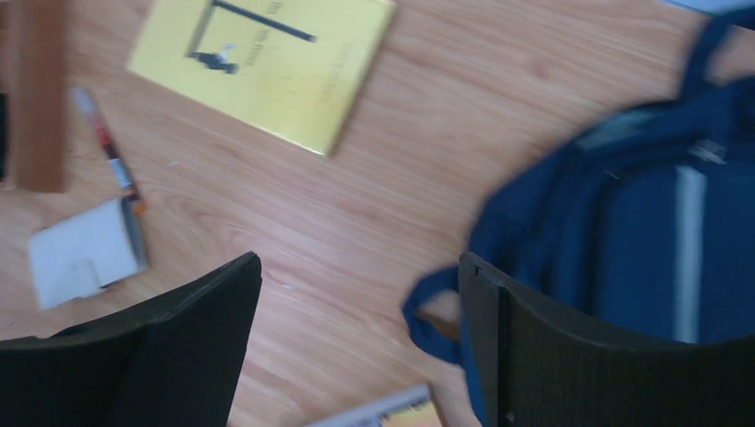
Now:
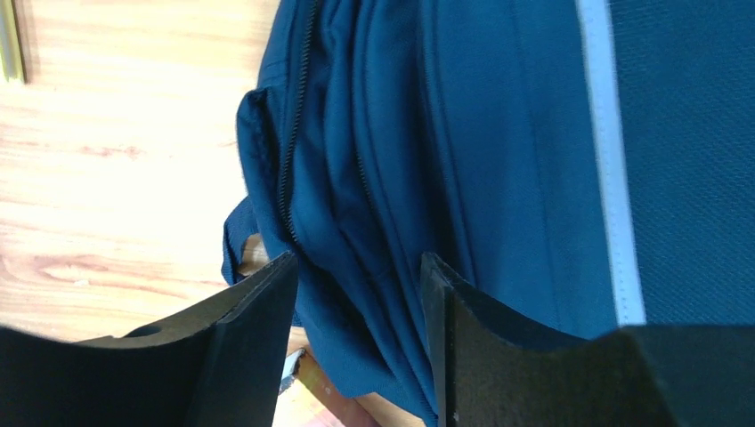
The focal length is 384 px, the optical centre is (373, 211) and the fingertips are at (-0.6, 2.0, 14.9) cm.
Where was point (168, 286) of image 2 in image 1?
[350, 309]
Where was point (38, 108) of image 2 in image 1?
[328, 174]
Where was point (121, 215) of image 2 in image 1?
[343, 252]
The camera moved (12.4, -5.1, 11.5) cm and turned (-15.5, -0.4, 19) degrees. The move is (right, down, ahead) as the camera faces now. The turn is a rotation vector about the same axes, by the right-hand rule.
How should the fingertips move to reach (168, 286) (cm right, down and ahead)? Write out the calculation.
Match in image 1: (350, 309)
Lens distortion: small
Without the rotation = (350, 309) rotated by (15.5, 0.4, -19) degrees = (369, 207)
Disparity in x = 369 − 168 = 201 px
Pixels from centre = 369 − 373 = -4 px
Depth = (focal length × move right − pixels from centre × move ahead) / disparity = (384 × 12.4 − (-4) × 11.5) / 201 = (4761.6 − (-46)) / 201 = 4807.6 / 201 = 23.9 cm
Right of the camera ≈ -12.9 cm
Down from the camera ≈ 4.8 cm
From the fingertips = (right, down, depth) − fingertips = (-12.9, 4.8, 23.9) − (-0.6, 2.0, 14.9) = (-12.3, 2.8, 9.0) cm
Between the fingers? no
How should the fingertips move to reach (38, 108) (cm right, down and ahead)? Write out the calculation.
Match in image 1: (328, 174)
Lens distortion: small
Without the rotation = (328, 174) rotated by (15.5, 0.4, -19) degrees = (300, 84)
Disparity in x = 300 − 38 = 262 px
Pixels from centre = 300 − 373 = -73 px
Depth = (focal length × move right − pixels from centre × move ahead) / disparity = (384 × 12.4 − (-73) × 11.5) / 262 = (4761.6 − (-839.5)) / 262 = 5601.1 / 262 = 21.4 cm
Right of the camera ≈ -18.9 cm
Down from the camera ≈ -5.8 cm
From the fingertips = (right, down, depth) − fingertips = (-18.9, -5.8, 21.4) − (-0.6, 2.0, 14.9) = (-18.3, -7.8, 6.5) cm
Between the fingers? no
